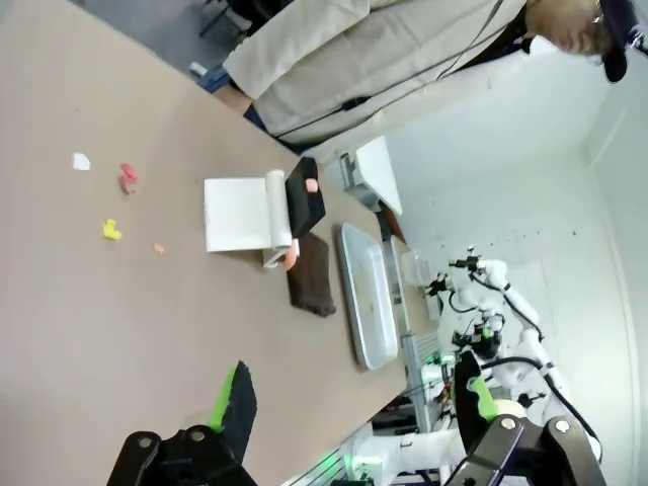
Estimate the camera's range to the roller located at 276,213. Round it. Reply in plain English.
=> Roughly 0.48m.
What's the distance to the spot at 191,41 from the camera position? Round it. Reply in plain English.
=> I'd estimate 1.93m.
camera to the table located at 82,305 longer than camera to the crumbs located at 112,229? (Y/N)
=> N
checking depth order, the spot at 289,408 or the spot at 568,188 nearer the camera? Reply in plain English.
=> The spot at 289,408 is the nearer one.
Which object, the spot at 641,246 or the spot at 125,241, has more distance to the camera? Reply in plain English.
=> The spot at 641,246 is further.
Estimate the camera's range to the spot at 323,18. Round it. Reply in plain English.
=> About 0.59m from the camera.
